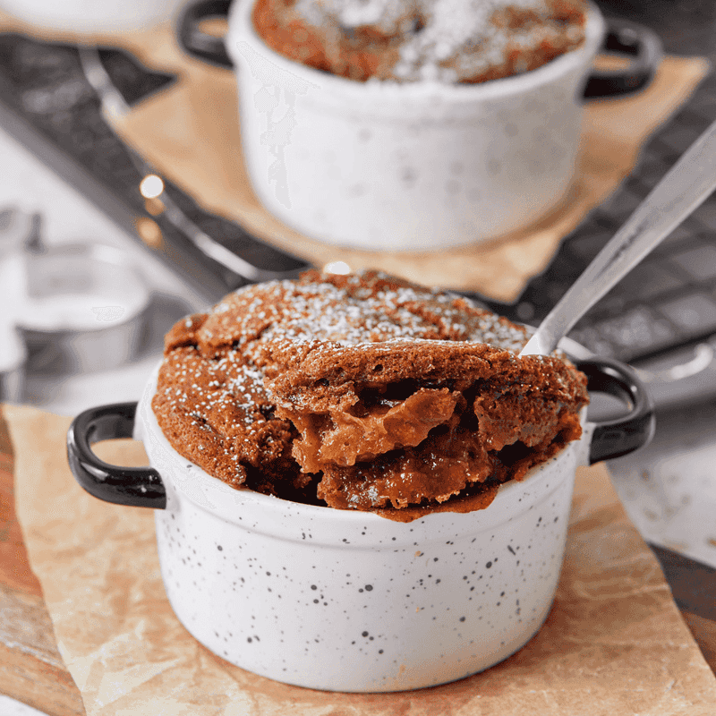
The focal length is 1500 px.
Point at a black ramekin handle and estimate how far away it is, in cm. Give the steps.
Pixel: (629, 422)
Endpoints: (611, 360), (626, 454)
Apparent size = sqrt((626 - 611)^2 + (454 - 360)^2) = 95 px
Actual size: about 2.2 cm
Depth = focal length * actual size / apparent size = 1500 * 2.2 / 95 = 34.7 cm
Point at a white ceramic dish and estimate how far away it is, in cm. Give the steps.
Pixel: (354, 562)
Endpoints: (77, 477), (560, 562)
Apparent size = sqrt((560 - 77)^2 + (562 - 477)^2) = 490 px
Actual size: about 11.0 cm
Depth = focal length * actual size / apparent size = 1500 * 11.0 / 490 = 33.7 cm
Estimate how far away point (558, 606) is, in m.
0.372
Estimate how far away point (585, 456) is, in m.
0.354
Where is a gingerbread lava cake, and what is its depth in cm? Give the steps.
Pixel: (363, 394)
Endpoints: (159, 379), (578, 412)
Apparent size = sqrt((578 - 159)^2 + (412 - 379)^2) = 420 px
Actual size: about 9.1 cm
Depth = focal length * actual size / apparent size = 1500 * 9.1 / 420 = 32.5 cm
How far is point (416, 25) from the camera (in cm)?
51.3
